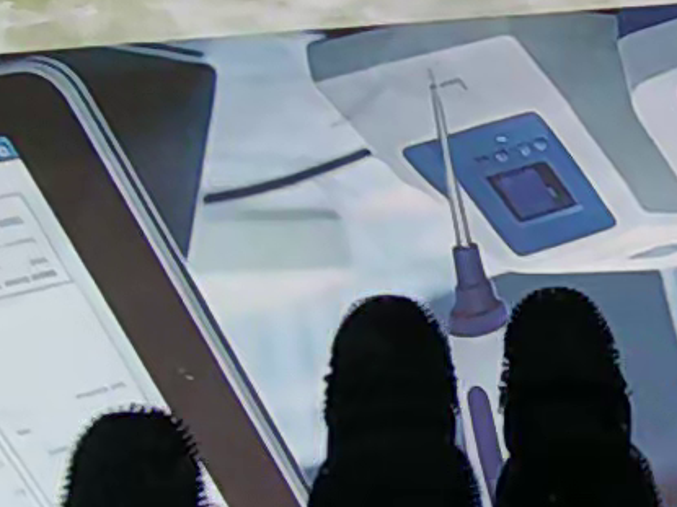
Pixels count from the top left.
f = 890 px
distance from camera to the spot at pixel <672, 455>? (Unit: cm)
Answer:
61.4
